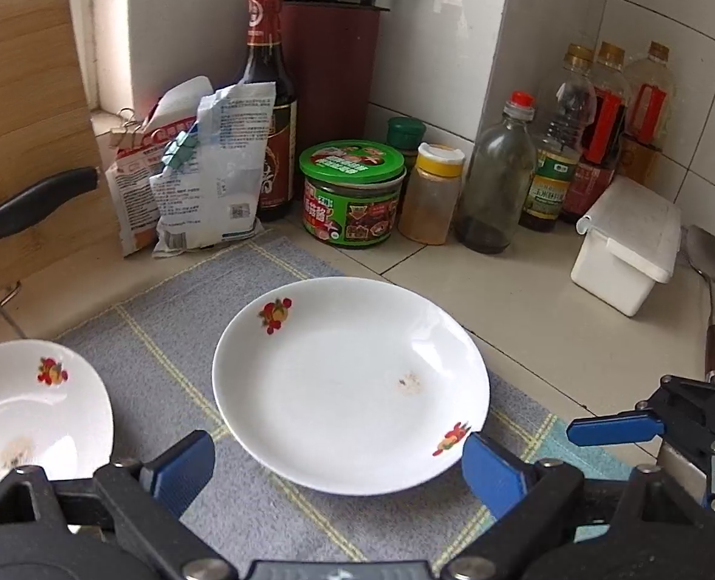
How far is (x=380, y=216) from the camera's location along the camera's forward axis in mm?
439

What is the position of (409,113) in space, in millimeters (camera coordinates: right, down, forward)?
(60, -203, 491)

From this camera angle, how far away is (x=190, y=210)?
393 millimetres

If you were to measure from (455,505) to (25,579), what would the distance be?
255mm

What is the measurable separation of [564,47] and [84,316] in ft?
2.017

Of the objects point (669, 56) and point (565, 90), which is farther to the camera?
point (669, 56)

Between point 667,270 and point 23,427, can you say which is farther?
point 667,270

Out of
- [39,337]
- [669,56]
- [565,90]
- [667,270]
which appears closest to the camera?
[39,337]

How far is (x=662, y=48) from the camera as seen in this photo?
0.508 meters

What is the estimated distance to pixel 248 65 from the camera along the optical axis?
0.381 meters

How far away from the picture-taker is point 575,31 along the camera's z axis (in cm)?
50.1

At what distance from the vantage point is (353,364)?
1.085 feet

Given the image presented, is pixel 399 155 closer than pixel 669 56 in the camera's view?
Yes

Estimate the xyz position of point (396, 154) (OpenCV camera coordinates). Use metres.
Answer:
(0.041, -0.139, 0.449)

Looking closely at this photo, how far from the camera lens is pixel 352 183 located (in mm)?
404

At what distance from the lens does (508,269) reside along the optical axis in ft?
1.526

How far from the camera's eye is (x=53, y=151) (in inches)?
11.51

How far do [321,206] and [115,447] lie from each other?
28.3 cm

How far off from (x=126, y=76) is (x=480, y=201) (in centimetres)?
39.0

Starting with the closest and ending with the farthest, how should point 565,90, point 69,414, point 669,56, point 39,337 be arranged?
point 69,414 < point 39,337 < point 565,90 < point 669,56

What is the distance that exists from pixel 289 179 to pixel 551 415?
33.6cm

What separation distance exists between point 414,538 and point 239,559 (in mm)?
102

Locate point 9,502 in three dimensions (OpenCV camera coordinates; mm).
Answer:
(-75, 44, 67)
